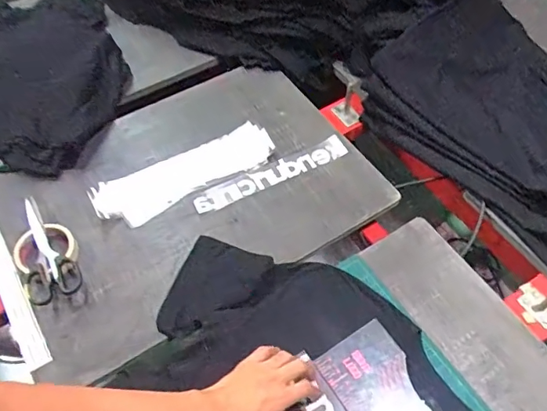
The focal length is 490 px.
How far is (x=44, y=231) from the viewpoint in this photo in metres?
0.812

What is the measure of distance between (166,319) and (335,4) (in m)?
0.654

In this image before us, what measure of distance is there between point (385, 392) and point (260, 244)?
0.293 metres

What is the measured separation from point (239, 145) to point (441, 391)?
0.522 metres

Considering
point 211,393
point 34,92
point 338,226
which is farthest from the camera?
point 34,92

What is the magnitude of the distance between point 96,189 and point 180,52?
1.483 feet

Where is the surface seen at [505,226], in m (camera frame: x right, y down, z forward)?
(0.401, 0.036, 0.850)

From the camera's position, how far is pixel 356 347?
705mm

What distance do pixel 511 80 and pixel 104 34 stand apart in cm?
86.4

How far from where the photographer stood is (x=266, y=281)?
0.771 meters

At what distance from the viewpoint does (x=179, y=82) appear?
1.055 m

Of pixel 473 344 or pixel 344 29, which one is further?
pixel 344 29

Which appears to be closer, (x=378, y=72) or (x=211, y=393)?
(x=211, y=393)

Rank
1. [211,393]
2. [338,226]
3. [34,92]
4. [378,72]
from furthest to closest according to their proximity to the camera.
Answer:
[34,92]
[378,72]
[338,226]
[211,393]

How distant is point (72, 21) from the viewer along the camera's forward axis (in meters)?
1.124

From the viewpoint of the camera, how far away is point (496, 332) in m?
0.738

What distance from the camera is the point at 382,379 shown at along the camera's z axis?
687 millimetres

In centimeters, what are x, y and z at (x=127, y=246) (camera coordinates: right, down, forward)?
(-24.3, 6.9, 82.2)

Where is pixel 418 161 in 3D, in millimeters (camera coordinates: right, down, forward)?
(284, -85, 965)

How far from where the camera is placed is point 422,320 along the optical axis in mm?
759

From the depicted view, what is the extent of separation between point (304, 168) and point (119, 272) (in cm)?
37.6

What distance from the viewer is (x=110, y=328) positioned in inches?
28.75

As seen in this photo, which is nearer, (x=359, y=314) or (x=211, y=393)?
(x=211, y=393)
